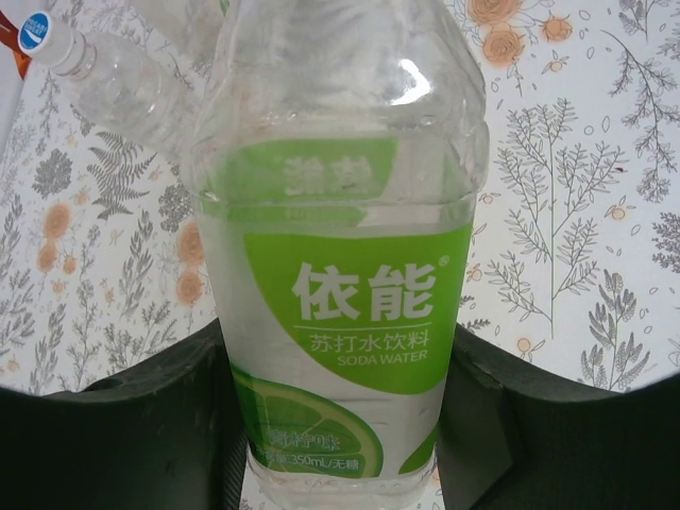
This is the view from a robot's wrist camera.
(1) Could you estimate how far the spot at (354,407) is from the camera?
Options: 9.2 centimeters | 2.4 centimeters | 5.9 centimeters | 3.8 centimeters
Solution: 9.2 centimeters
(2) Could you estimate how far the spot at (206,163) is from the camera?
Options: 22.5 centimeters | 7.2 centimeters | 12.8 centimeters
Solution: 7.2 centimeters
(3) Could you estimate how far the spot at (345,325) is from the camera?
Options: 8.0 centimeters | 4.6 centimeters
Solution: 8.0 centimeters
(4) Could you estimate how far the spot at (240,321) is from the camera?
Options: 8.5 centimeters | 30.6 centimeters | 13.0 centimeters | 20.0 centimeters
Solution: 8.5 centimeters
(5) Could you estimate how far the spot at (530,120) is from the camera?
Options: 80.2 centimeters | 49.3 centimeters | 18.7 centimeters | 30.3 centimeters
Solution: 30.3 centimeters
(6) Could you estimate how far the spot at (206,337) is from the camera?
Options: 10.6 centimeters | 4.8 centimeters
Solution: 10.6 centimeters
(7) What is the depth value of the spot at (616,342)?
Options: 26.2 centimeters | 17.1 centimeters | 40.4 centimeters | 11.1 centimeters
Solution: 26.2 centimeters
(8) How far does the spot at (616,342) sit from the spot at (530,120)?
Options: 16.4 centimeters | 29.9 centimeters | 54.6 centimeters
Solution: 16.4 centimeters
